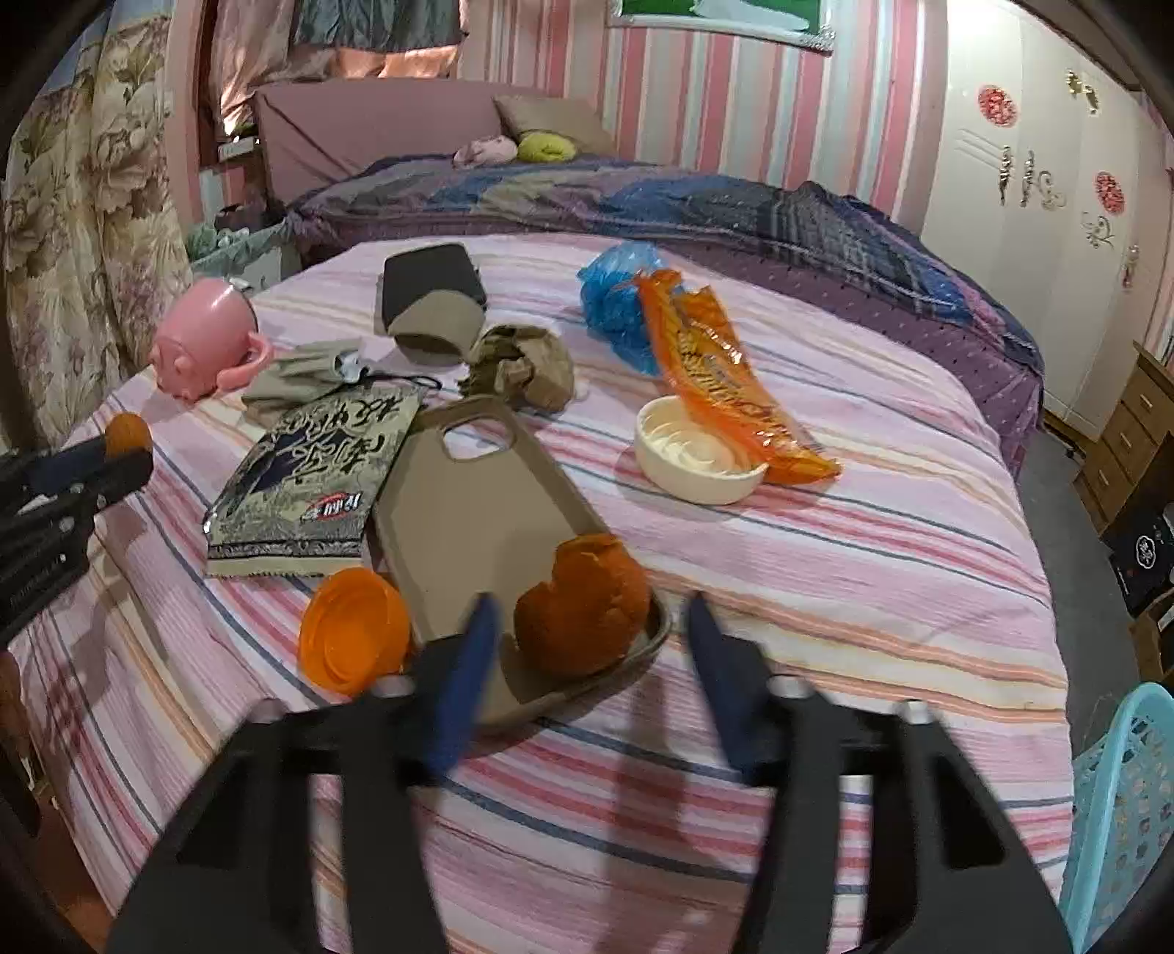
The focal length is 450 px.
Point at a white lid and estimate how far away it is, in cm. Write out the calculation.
Pixel: (693, 456)
Opposite edges: (636, 418), (742, 500)
Span in pixels = √((742 − 636)² + (500 − 418)²) = 134 px
Actual span ≈ 5.8 cm
Distance = focal length × actual span / span in pixels = 450 × 5.8 / 134 = 19.5 cm
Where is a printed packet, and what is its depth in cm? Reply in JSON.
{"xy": [316, 478], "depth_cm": 16.6}
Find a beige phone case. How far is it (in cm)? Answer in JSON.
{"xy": [485, 514], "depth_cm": 17.2}
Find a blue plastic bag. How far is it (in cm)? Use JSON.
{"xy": [612, 294], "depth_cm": 24.9}
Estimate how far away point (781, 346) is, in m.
0.288
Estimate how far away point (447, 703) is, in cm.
7.1
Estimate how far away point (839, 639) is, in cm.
13.6
